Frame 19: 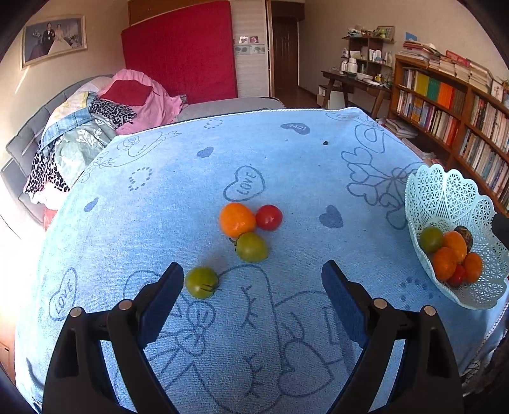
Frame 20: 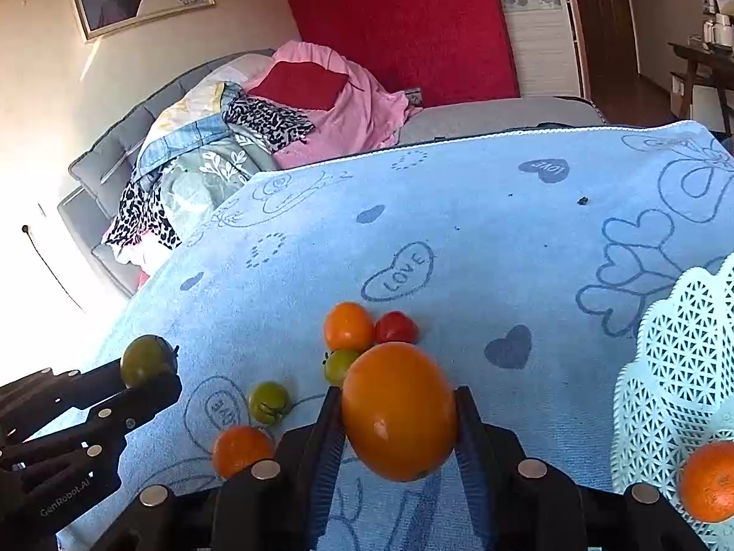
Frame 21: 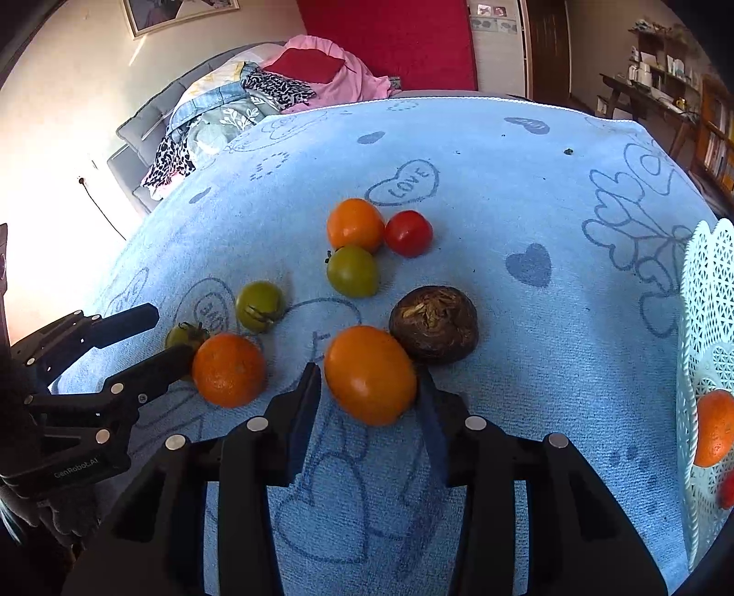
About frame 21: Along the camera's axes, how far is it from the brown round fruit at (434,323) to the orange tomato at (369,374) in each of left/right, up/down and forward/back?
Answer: left 2.8 centimetres / down 1.7 centimetres / back 1.7 centimetres
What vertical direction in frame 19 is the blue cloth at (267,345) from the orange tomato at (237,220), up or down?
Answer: down
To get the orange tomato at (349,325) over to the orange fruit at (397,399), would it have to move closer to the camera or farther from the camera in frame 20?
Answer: closer
